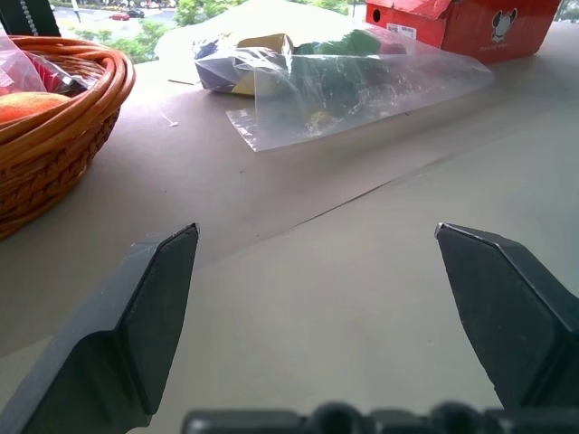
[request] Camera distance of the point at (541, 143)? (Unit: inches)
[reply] I'd estimate 11.7 inches.
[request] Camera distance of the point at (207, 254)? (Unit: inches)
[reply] I'd estimate 7.8 inches.
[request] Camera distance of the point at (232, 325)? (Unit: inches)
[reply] I'd estimate 6.4 inches.
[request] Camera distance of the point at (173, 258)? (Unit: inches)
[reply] I'd estimate 3.3 inches.
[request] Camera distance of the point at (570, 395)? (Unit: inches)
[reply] I'd estimate 2.4 inches.
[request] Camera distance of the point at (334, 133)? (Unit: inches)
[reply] I'd estimate 11.8 inches.
